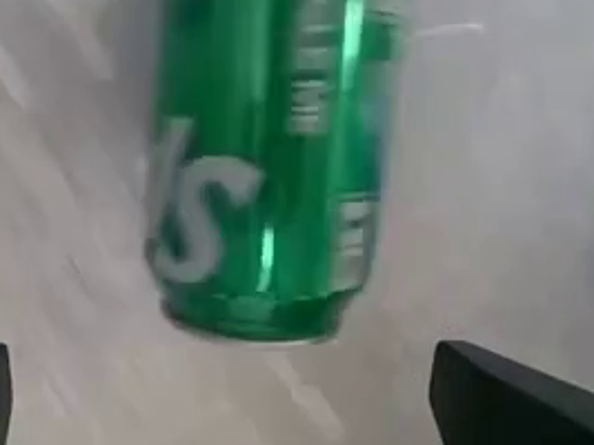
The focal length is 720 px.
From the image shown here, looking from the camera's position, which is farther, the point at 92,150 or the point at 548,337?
the point at 548,337

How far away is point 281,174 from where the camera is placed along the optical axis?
0.161 meters

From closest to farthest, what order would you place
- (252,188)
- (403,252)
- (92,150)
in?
1. (252,188)
2. (92,150)
3. (403,252)

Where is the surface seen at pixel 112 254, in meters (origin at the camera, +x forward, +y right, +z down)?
(0.243, -0.064, 0.011)

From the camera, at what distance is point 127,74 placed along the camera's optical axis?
230mm

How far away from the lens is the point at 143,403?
25.8 cm

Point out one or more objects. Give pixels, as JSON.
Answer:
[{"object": "fallen green can", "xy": [279, 101]}]

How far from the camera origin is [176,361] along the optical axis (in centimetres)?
25.6

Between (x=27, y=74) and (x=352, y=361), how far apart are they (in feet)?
0.496

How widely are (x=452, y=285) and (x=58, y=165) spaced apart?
0.468ft

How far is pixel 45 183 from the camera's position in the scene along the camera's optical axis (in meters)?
0.233

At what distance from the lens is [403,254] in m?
0.260

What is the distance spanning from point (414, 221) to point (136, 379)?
0.113 m

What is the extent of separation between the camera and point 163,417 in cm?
26.1

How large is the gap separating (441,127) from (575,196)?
0.053 m

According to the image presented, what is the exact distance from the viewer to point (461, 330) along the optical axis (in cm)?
27.1

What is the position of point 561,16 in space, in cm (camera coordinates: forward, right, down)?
(24.9, 8.2, -6.5)

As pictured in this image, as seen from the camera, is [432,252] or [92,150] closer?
[92,150]
